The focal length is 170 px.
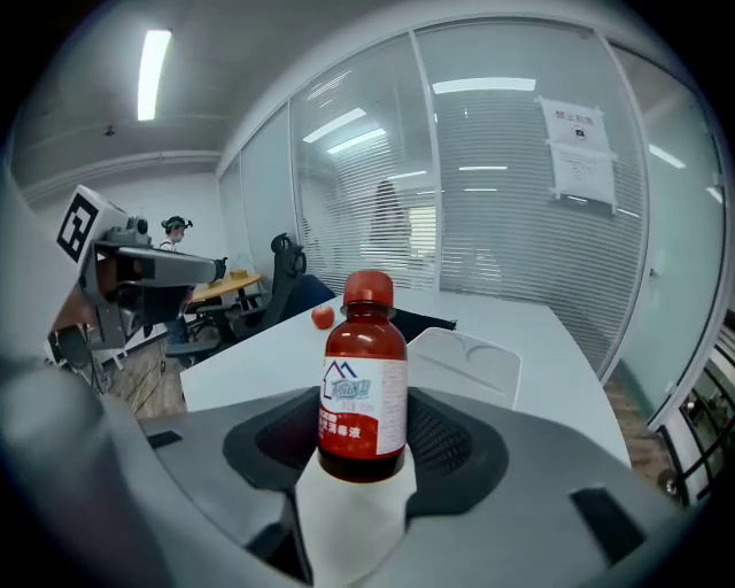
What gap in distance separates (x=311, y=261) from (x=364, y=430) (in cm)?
136.3

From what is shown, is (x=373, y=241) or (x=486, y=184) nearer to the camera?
(x=486, y=184)

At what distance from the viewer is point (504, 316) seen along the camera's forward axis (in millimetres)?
540

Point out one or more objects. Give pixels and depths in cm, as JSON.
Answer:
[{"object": "bottle", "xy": [364, 379], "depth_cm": 8.1}]

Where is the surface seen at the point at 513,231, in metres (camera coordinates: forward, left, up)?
(0.582, -0.620, 0.284)

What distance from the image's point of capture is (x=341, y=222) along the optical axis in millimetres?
1048

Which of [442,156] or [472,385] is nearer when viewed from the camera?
[472,385]

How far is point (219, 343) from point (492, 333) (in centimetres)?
97.3

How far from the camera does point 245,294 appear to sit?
5.539 ft

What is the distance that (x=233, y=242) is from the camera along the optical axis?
2051 mm

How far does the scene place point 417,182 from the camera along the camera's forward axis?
28.85 inches

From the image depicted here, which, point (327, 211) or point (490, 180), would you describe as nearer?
point (490, 180)

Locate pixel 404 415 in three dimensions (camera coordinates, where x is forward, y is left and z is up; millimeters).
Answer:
(88, -21, -68)

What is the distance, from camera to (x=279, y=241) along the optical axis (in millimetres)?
1244

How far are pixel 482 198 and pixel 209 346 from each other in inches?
49.84

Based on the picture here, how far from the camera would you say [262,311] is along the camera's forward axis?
105.8 centimetres

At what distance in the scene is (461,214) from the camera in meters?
0.684

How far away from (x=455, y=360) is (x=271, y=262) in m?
1.807
